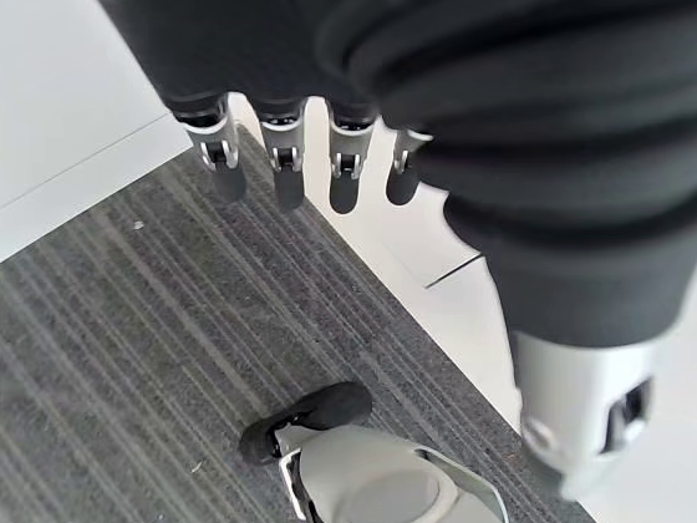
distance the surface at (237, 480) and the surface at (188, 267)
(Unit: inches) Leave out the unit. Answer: 12
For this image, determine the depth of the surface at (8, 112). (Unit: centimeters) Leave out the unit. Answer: 39
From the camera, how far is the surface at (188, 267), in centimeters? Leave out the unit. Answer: 57
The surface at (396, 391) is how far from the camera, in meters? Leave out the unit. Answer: 0.56
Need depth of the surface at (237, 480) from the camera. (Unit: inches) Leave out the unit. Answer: 20
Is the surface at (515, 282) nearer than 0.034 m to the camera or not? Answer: no
